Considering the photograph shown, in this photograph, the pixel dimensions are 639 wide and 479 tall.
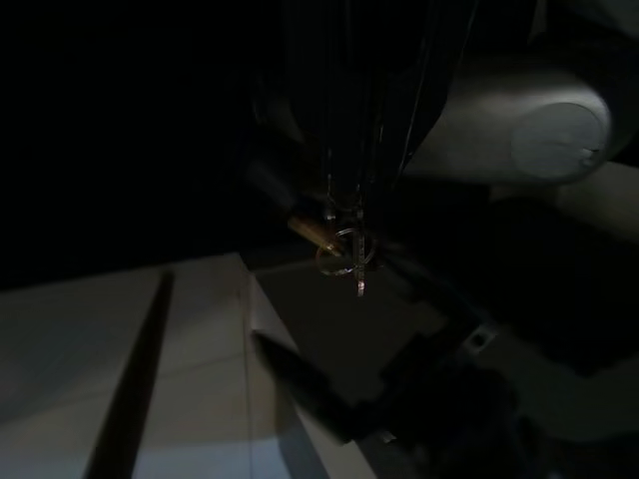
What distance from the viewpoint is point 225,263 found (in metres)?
0.891

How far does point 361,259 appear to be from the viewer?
0.105 m

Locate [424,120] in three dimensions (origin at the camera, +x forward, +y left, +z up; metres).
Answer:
(0.070, -0.018, 0.023)

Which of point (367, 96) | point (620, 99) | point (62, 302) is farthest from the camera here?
point (62, 302)

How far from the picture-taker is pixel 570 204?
1016mm

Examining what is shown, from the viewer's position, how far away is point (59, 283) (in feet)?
2.689

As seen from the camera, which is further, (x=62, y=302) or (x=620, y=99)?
(x=62, y=302)

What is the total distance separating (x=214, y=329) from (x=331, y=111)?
92.7cm

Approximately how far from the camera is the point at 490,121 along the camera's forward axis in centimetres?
26.0

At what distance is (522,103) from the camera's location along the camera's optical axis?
0.809 ft

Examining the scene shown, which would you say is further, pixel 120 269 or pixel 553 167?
pixel 120 269

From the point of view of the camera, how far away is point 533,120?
0.247 meters

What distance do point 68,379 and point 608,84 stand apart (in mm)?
1047

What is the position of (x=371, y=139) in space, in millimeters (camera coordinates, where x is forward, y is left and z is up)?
(73, -9, 20)

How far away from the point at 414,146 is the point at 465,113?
217mm

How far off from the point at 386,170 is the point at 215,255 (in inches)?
32.82

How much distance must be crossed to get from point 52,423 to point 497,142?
106.0 cm

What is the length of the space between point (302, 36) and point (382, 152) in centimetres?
2.5

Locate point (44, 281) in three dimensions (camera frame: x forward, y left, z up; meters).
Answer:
(0.815, 0.577, -0.073)

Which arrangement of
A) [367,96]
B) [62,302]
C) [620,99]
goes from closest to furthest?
1. [367,96]
2. [620,99]
3. [62,302]

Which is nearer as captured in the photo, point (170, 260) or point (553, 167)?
point (553, 167)

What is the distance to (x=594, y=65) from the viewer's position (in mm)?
234

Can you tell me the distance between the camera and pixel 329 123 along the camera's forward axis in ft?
0.235
